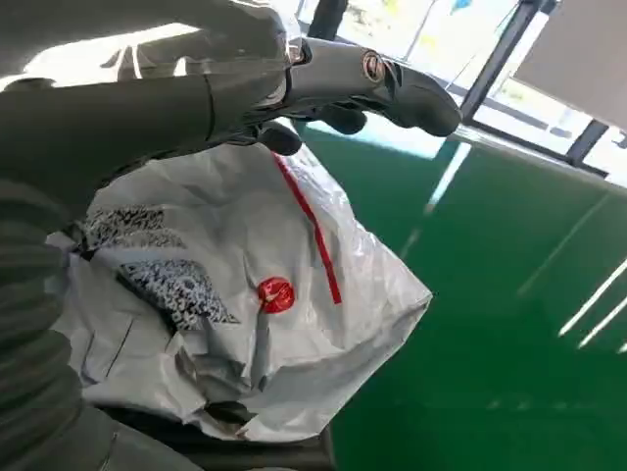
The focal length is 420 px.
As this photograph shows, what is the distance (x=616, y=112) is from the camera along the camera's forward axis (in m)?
1.99

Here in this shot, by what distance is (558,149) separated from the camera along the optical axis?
2361mm

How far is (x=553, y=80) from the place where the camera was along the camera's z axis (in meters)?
1.96

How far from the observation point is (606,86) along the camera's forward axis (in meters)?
1.94
